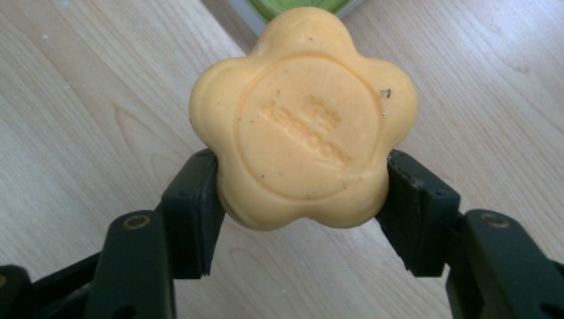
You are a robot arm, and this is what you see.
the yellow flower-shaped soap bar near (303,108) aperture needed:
5.7cm
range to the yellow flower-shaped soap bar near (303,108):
7.0cm
